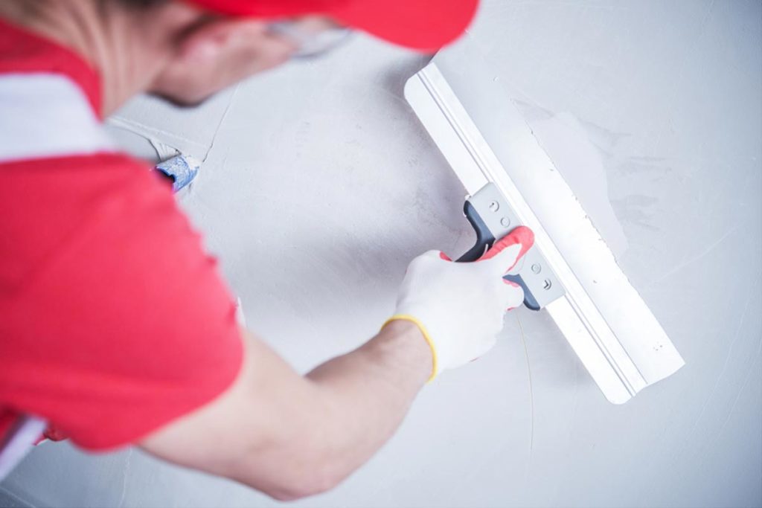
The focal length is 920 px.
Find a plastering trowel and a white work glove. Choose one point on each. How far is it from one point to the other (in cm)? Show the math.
Plastering trowel: at (554, 224), depth: about 103.2 cm
White work glove: at (462, 299), depth: about 98.8 cm
Offset across the image: about 13.5 cm
Depth offset = 103.2 - 98.8 = 4.4 cm
Total distance = sqrt(offset across the image^2 + depth offset^2) = sqrt(13.5^2 + 4.4^2) = 14.2 cm
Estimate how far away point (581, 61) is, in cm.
103.1
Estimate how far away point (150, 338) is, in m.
0.68
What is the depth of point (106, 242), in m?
0.67
